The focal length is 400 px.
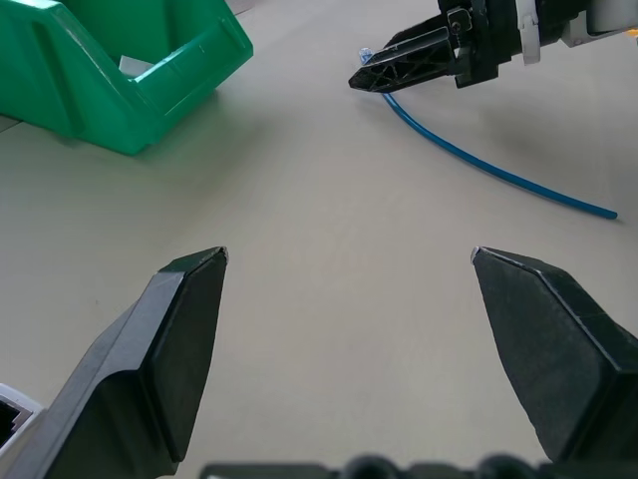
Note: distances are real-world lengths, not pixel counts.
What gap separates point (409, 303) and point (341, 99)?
178mm

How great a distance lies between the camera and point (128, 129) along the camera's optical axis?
0.204 m

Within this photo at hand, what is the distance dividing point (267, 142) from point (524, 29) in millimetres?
167

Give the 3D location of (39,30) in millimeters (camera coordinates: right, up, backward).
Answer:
(-125, 94, -172)

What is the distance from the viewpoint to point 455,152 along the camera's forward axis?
0.259 metres

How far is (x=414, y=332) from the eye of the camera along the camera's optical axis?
0.551 feet

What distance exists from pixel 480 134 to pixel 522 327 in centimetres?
23.4

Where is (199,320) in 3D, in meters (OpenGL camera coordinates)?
(-0.025, -0.016, -0.080)

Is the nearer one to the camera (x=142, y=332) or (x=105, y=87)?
(x=142, y=332)

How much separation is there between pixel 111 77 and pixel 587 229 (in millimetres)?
266

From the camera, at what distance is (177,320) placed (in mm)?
70

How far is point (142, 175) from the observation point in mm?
214

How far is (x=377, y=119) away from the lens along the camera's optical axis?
0.279m

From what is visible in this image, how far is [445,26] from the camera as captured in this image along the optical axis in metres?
0.253

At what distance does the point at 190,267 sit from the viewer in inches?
3.16

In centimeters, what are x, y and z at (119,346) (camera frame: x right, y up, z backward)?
(-3.2, -1.7, -6.3)

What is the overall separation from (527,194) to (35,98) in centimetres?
28.5

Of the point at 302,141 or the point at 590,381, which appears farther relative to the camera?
the point at 302,141

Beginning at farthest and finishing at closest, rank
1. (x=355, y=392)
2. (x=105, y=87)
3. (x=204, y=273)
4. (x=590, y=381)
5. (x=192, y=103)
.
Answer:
1. (x=192, y=103)
2. (x=105, y=87)
3. (x=355, y=392)
4. (x=204, y=273)
5. (x=590, y=381)

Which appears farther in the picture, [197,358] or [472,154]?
[472,154]

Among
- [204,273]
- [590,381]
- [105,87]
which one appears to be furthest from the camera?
[105,87]

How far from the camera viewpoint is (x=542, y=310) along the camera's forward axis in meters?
0.074

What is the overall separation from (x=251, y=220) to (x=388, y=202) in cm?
7.7
